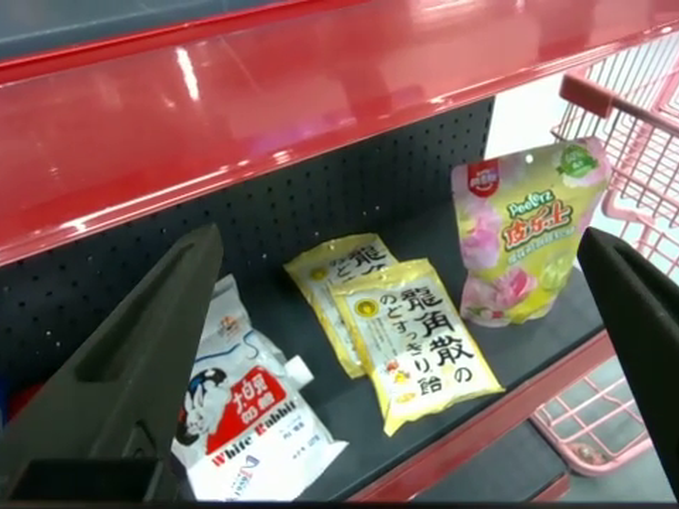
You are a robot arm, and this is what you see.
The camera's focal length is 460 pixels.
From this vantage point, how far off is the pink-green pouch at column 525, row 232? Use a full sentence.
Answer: Looking through the camera, the pink-green pouch at column 525, row 232 is about 47.4 cm away.
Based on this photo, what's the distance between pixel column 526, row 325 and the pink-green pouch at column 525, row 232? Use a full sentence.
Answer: The distance of pixel column 526, row 325 from the pink-green pouch at column 525, row 232 is about 13.1 cm.
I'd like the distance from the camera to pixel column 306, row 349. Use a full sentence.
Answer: Pixel column 306, row 349 has a depth from the camera of 53.5 cm.
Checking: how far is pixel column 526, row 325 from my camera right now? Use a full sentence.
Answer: The distance between the lens and pixel column 526, row 325 is 54.0 cm.
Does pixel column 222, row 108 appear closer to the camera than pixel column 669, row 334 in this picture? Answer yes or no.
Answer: No
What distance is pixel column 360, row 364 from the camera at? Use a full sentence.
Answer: The picture puts pixel column 360, row 364 at a depth of 50.8 cm.
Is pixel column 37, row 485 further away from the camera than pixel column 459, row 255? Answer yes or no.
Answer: No
